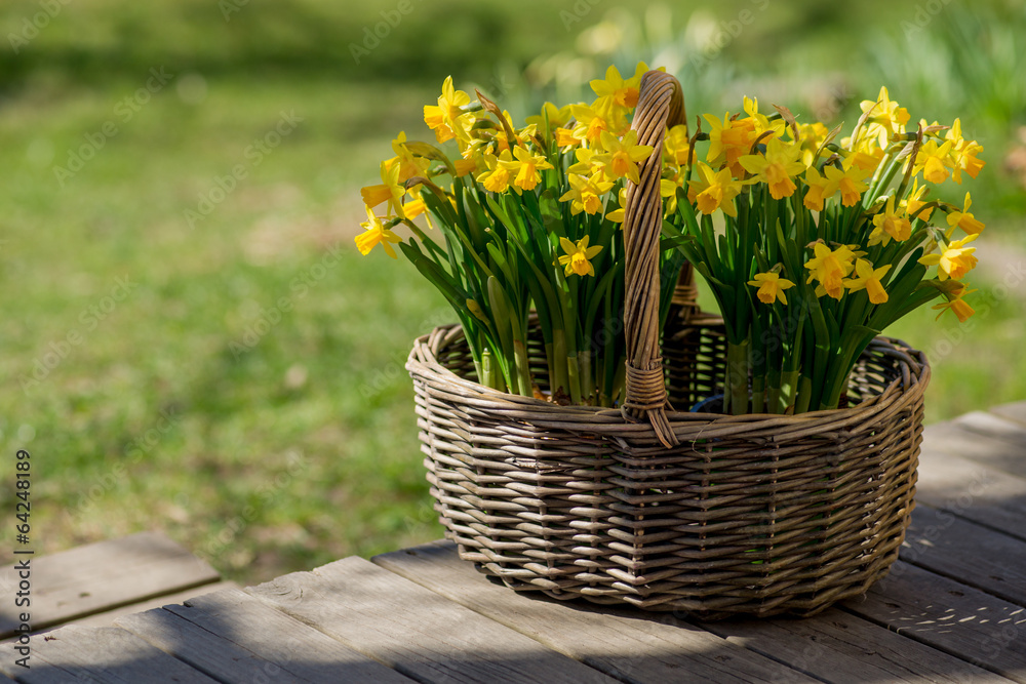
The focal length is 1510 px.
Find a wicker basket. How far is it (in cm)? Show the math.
Position in the image: (670, 461)
Opposite edges: (420, 429), (912, 494)
Apparent size = sqrt((912 - 420)^2 + (494 - 429)^2) = 496 px
Real size: about 39.0 cm
Depth = focal length * real size / apparent size = 1510 * 39.0 / 496 = 118.7 cm
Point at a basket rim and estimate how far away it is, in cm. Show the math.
Position in the image: (612, 416)
Opposite edges: (410, 375), (923, 392)
Apparent size = sqrt((923 - 410)^2 + (392 - 375)^2) = 513 px
Real size: about 40.5 cm
Depth = focal length * real size / apparent size = 1510 * 40.5 / 513 = 119.2 cm
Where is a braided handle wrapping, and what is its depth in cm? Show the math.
Position in the image: (645, 258)
Opposite edges: (655, 71), (658, 437)
Apparent size = sqrt((658 - 655)^2 + (437 - 71)^2) = 366 px
Real size: about 27.3 cm
Depth = focal length * real size / apparent size = 1510 * 27.3 / 366 = 112.6 cm
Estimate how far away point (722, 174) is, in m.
1.151
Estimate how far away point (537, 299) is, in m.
1.231
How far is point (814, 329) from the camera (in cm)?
119.4
